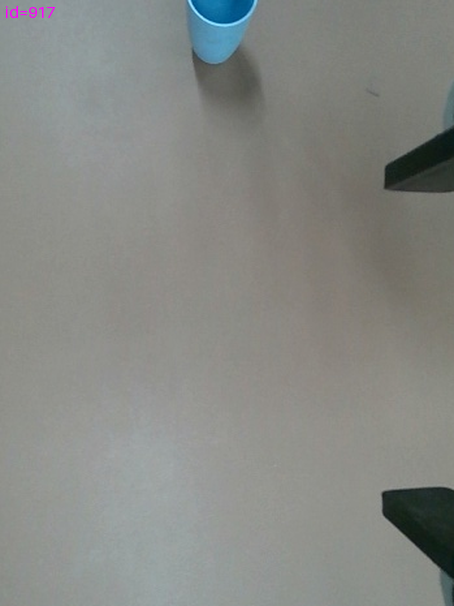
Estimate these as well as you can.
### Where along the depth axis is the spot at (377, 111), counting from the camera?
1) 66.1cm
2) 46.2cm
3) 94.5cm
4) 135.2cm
1

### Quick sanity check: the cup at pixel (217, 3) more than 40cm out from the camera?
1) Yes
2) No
1

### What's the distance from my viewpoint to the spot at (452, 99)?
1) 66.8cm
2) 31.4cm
1

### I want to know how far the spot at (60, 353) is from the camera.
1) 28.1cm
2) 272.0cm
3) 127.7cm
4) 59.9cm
4

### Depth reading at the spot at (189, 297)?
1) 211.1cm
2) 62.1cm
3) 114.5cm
2

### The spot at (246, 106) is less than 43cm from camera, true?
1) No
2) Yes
1

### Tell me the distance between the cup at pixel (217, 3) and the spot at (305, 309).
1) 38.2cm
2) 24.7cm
1

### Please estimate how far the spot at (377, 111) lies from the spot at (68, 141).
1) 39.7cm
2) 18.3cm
1

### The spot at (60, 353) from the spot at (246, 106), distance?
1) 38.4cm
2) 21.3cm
1

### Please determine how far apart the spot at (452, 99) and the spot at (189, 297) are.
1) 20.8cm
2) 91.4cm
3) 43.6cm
3

